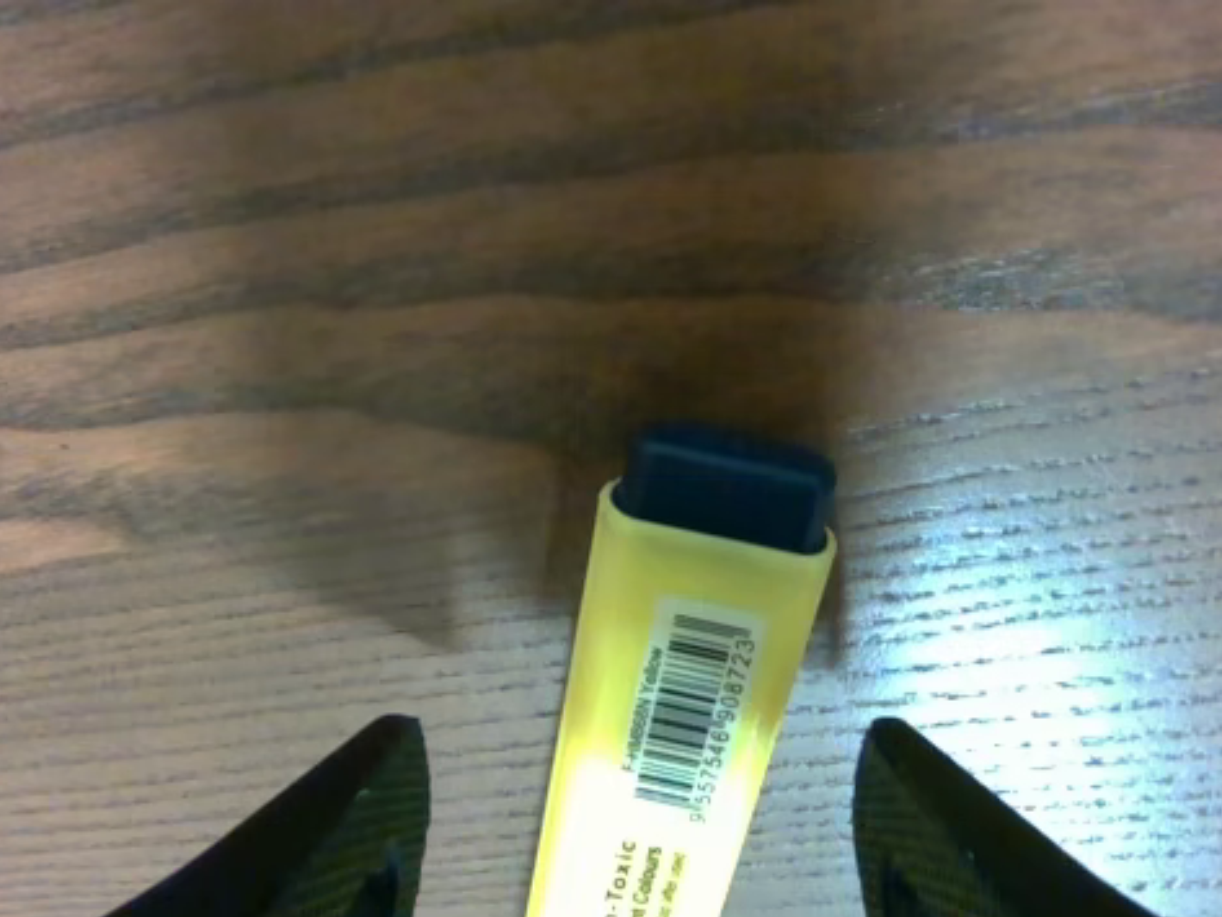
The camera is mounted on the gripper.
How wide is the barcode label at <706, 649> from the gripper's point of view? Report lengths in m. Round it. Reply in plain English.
0.01m wide.
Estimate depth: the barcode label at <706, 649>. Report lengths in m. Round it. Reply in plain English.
About 0.09m from the camera.
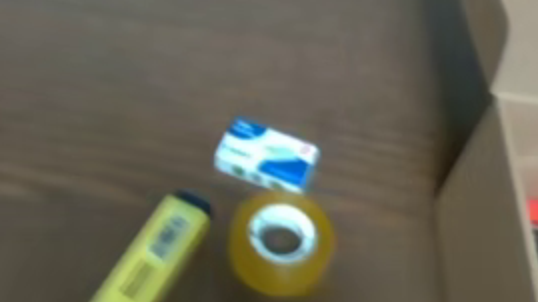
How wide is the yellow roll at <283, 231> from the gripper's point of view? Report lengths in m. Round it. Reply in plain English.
0.06m wide.
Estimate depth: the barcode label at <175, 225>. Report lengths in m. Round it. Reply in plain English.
About 0.34m from the camera.
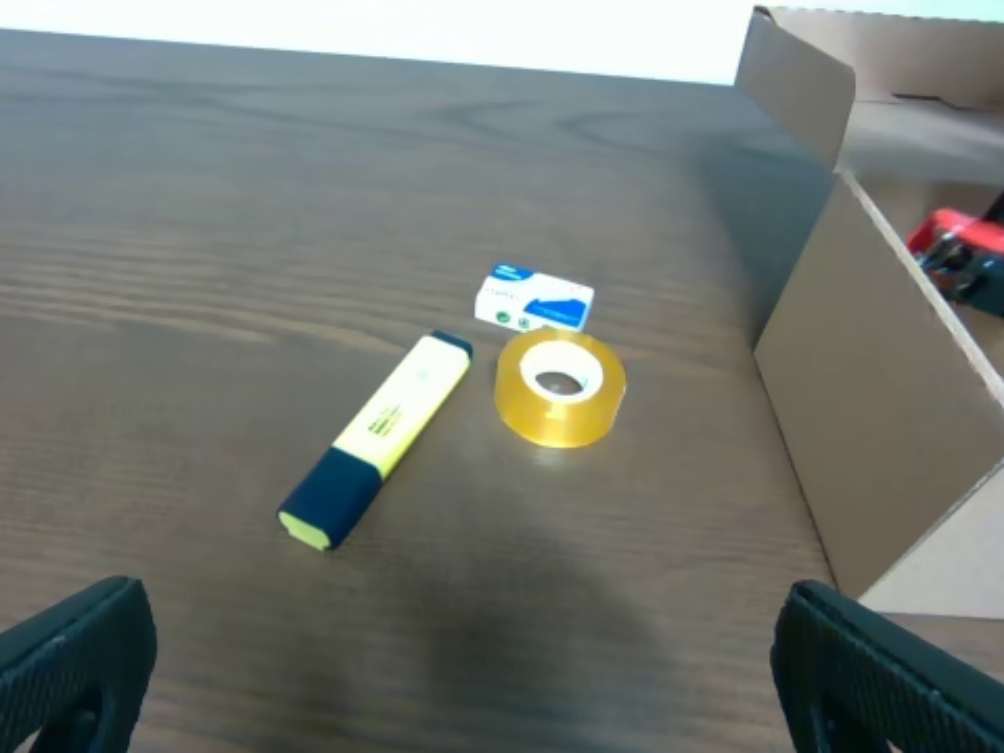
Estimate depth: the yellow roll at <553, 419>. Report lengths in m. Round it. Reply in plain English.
About 0.28m from the camera.
